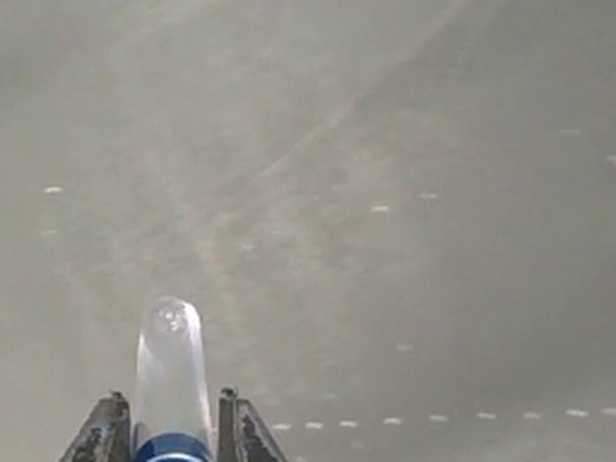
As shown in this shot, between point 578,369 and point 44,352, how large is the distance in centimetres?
19.0

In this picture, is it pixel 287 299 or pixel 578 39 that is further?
pixel 287 299

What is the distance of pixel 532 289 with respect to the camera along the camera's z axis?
1.024 feet

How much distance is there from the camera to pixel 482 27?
31.5 cm

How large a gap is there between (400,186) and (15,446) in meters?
0.176

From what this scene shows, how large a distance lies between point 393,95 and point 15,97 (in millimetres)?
141

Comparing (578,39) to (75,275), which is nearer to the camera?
(578,39)

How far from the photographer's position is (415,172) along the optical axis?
1.050 feet

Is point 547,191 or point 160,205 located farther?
point 160,205

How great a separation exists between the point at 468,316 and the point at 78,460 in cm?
22.2

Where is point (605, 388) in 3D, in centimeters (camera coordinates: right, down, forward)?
(9.4, 5.0, 30.8)

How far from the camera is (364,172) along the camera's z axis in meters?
0.323

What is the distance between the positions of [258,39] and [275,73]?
0.043ft

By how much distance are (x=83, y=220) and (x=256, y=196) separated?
6.7 cm

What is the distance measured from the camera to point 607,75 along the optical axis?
30.7cm

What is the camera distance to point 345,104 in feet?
1.065

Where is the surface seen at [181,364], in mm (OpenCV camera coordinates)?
(-23, 24, 167)

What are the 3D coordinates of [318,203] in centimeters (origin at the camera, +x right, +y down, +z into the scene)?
(0.3, -0.9, 32.7)

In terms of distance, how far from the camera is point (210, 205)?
1.098 feet

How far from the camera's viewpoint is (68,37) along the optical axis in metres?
0.346

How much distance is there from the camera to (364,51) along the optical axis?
0.323 metres
